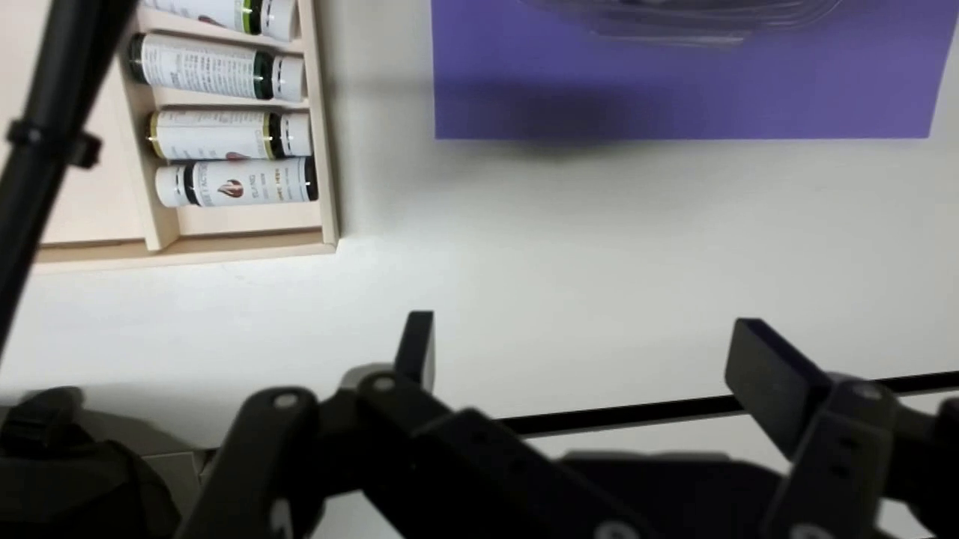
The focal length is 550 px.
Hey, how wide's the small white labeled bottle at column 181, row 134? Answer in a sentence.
In reality, the small white labeled bottle at column 181, row 134 is 2.4 cm wide.
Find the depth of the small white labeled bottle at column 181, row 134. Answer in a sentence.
The small white labeled bottle at column 181, row 134 lies at roughly 27.3 cm from the camera.
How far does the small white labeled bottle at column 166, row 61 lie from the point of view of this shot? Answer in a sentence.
The small white labeled bottle at column 166, row 61 is at a depth of 26.4 cm.
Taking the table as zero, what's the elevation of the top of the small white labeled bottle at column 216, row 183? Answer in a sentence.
The top of the small white labeled bottle at column 216, row 183 is 2.5 cm above the table.
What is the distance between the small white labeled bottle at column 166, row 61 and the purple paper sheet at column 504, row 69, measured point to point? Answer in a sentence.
Measured point to point, the small white labeled bottle at column 166, row 61 and the purple paper sheet at column 504, row 69 are 17.0 cm apart.
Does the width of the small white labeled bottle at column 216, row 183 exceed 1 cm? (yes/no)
yes
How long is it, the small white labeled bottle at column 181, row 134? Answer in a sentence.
From one end to the other, the small white labeled bottle at column 181, row 134 is roughly 8.0 cm.
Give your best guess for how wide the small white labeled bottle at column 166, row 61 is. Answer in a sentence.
For the small white labeled bottle at column 166, row 61, the width is 2.4 cm.
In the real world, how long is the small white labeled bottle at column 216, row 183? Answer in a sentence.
The span of the small white labeled bottle at column 216, row 183 along its longest direction is 8.0 cm.
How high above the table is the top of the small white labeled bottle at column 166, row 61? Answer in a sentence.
Measured up from the table, the highest point of the small white labeled bottle at column 166, row 61 is at 2.0 cm.
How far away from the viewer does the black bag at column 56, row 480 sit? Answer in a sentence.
The camera depth at the black bag at column 56, row 480 is 29.8 cm.
